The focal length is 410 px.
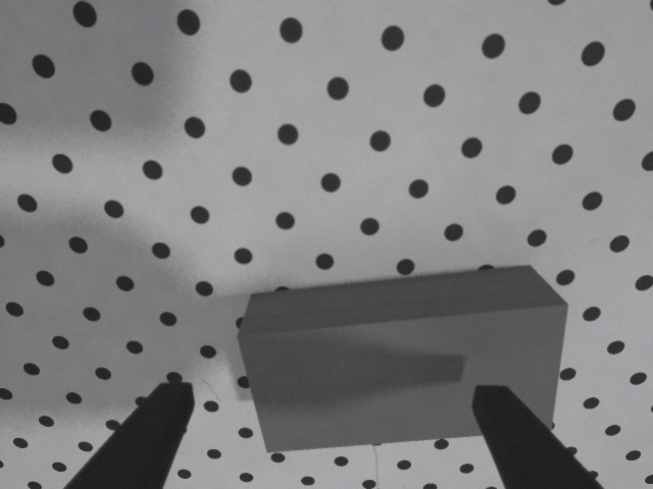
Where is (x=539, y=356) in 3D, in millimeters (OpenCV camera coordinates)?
(50, 26, 98)

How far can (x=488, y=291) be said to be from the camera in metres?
0.100

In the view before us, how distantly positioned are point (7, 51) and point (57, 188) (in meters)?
0.031

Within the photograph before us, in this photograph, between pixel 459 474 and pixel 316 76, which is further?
pixel 459 474

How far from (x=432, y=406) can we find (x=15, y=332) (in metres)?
0.119

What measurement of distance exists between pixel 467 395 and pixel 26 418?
0.138 meters

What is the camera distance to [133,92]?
0.093 meters

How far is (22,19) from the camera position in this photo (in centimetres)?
8.7

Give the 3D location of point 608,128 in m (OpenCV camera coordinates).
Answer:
(0.065, -0.027, 0.095)

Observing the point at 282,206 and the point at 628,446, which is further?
the point at 628,446

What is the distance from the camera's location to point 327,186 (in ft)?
0.333

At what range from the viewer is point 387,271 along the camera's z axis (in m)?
0.111

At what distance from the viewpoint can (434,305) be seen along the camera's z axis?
98 mm

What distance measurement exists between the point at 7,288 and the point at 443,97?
12.5 centimetres

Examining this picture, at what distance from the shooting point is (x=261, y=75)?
91 mm

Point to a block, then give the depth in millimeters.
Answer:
[399, 356], 98 millimeters

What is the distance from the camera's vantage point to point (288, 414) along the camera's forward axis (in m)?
0.106
